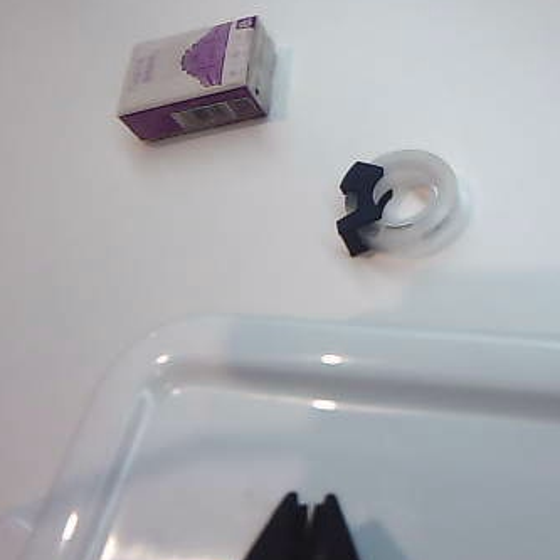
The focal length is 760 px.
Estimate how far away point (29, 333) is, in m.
0.364
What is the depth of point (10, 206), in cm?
42.6
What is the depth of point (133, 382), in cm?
32.0
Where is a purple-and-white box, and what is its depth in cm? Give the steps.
Position in the image: (200, 79)
Edges: (121, 97), (273, 62)
Size in the image = √((273 − 121)² + (97 − 62)²) = 156 px
Real size ≈ 8.2 cm
Distance from the camera = focal length × real size ÷ size in the image = 760 × 8.2 ÷ 156 = 39.9 cm
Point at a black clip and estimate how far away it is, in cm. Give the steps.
Position in the image: (362, 177)
Edges: (343, 241), (376, 165)
Size in the image = √((376 − 343)² + (241 − 165)²) = 83 px
Real size ≈ 3.7 cm
Distance from the camera = focal length × real size ÷ size in the image = 760 × 3.7 ÷ 83 = 33.9 cm
